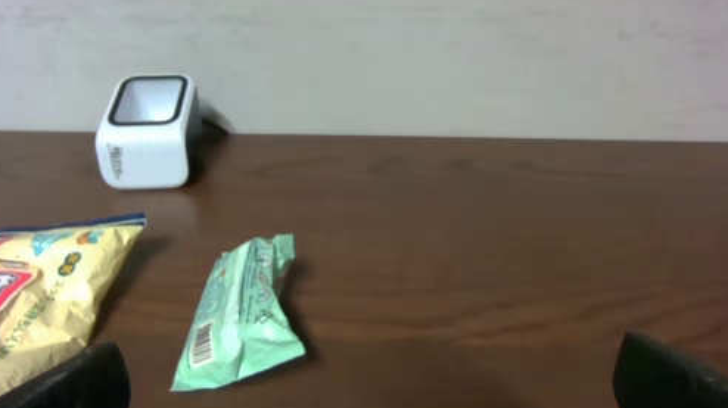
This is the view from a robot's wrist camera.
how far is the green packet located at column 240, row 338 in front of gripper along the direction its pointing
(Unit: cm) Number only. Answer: 15.1
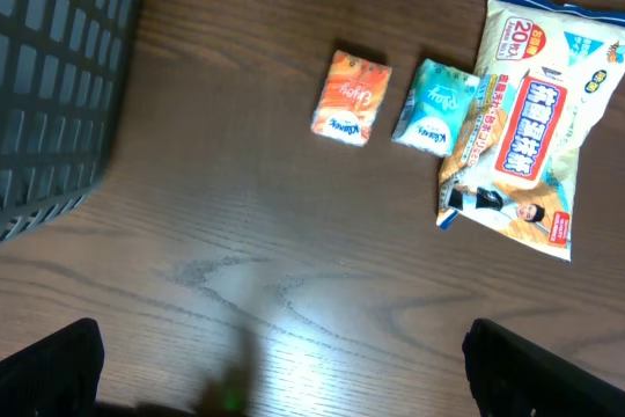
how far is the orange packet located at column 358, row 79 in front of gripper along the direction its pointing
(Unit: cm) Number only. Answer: 27.6
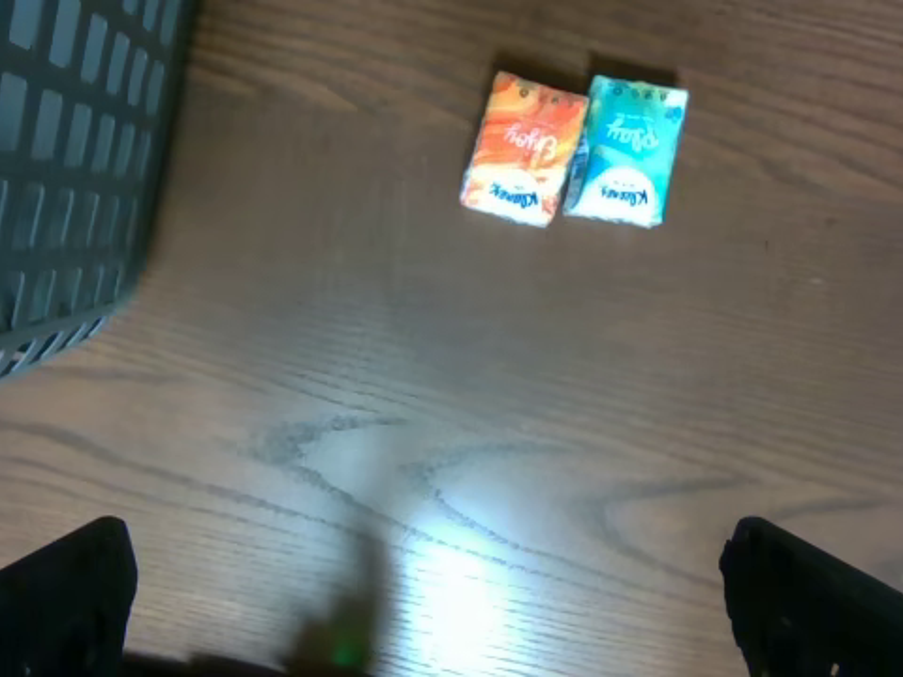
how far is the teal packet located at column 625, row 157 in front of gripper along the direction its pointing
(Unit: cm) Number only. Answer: 26.5
